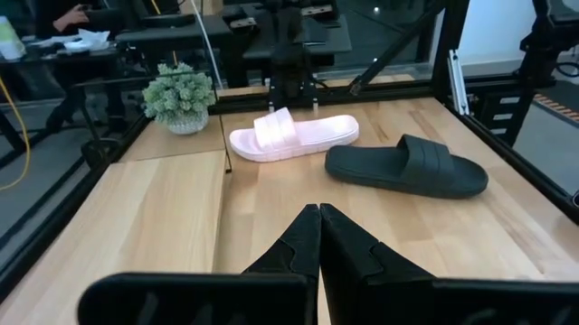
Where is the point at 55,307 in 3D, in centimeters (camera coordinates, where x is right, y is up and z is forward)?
(-23.7, -14.3, 29.1)

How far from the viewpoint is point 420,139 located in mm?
457

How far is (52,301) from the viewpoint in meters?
0.30

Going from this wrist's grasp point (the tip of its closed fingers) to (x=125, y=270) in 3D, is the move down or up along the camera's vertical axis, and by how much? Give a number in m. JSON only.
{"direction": "down", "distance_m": 0.097}

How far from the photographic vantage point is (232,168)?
53.9 cm

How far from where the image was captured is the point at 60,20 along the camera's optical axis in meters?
2.05

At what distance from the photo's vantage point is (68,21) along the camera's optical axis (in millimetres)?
2031

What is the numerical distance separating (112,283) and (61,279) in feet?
1.25

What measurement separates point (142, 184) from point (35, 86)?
382.4 centimetres

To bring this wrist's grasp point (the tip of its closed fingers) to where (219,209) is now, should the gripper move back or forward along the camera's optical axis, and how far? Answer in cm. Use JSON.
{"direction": "forward", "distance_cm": 27.8}

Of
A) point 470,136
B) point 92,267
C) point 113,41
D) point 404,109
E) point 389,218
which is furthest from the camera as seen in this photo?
point 113,41

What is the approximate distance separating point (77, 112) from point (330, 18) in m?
3.23

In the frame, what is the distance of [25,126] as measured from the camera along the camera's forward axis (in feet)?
9.62

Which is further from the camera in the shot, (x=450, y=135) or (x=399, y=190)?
(x=450, y=135)

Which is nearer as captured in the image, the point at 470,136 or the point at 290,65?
the point at 470,136

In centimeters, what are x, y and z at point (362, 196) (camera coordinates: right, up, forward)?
(10.8, -4.7, 44.9)

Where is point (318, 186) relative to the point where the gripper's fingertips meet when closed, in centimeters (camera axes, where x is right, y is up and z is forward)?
(3.4, -1.5, 36.8)

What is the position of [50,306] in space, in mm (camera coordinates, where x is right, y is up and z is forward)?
(-244, -142, 293)

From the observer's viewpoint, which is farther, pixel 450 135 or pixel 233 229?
pixel 450 135

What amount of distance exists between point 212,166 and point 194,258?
0.575 feet

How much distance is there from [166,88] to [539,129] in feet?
8.70

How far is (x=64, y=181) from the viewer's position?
211.9cm

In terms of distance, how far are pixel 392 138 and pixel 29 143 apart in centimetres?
334.1

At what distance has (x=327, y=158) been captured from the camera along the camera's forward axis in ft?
1.57

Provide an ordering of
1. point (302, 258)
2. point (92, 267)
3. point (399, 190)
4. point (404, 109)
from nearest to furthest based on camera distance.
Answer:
point (302, 258) < point (92, 267) < point (399, 190) < point (404, 109)

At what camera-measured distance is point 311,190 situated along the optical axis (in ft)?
1.54

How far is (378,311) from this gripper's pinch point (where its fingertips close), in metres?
0.06
